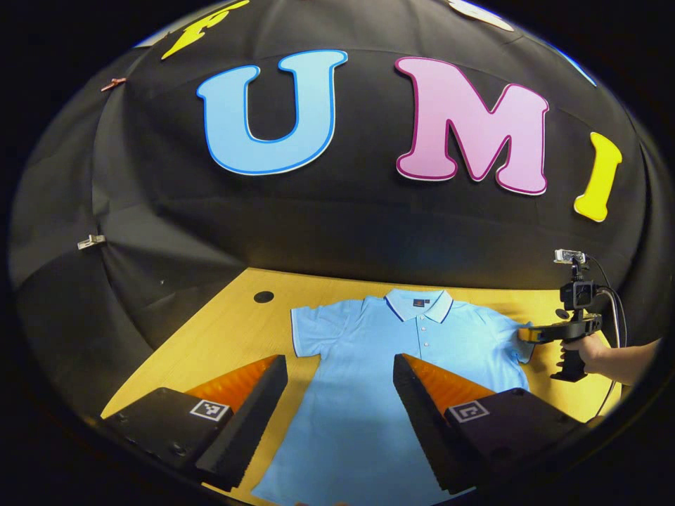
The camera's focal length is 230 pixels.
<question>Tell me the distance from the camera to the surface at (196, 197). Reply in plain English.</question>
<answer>I'd estimate 477 millimetres.</answer>
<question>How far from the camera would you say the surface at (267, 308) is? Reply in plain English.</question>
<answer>Roughly 492 millimetres.</answer>
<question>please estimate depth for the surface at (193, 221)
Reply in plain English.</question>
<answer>About 532 millimetres.</answer>
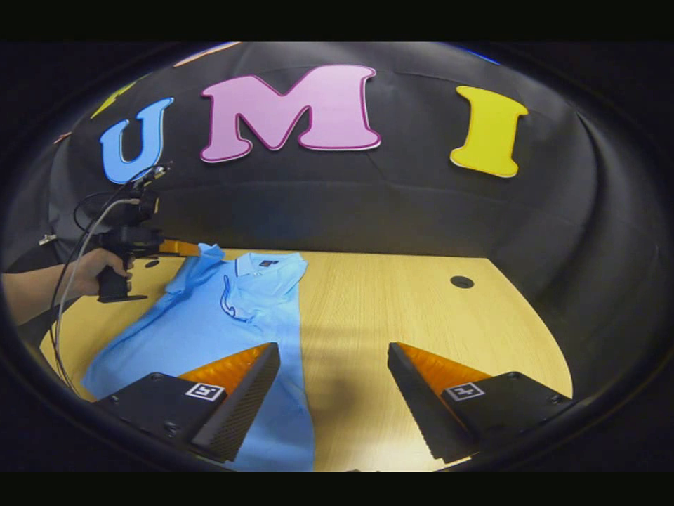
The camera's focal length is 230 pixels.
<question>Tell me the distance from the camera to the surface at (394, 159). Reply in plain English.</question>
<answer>I'd estimate 424 millimetres.</answer>
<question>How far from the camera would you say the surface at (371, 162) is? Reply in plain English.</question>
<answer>Roughly 432 millimetres.</answer>
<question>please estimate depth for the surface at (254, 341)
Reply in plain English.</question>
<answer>About 319 millimetres.</answer>
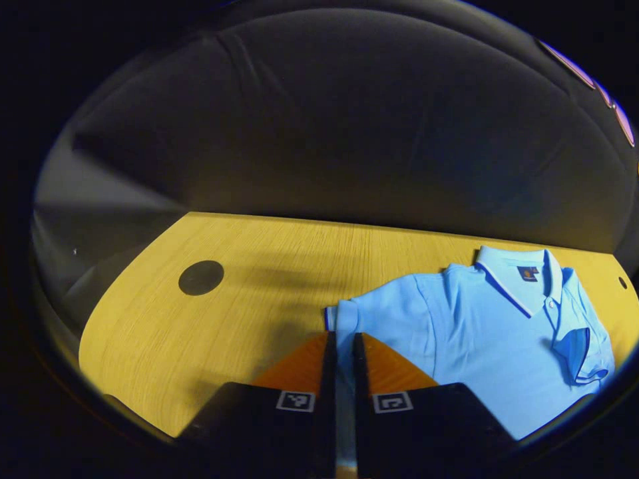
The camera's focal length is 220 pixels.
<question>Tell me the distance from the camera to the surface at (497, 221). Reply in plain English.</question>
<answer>I'd estimate 216 millimetres.</answer>
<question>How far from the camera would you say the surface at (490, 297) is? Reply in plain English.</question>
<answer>Roughly 167 millimetres.</answer>
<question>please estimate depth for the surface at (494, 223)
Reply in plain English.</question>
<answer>About 220 millimetres.</answer>
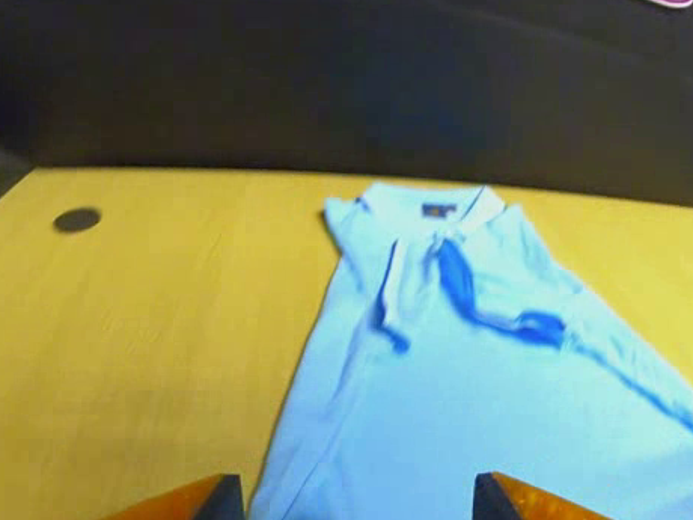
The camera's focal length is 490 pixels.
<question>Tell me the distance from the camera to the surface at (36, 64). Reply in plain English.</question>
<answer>I'd estimate 393 millimetres.</answer>
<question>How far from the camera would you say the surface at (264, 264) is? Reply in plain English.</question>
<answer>Roughly 408 millimetres.</answer>
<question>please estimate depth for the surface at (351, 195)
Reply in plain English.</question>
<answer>About 533 millimetres.</answer>
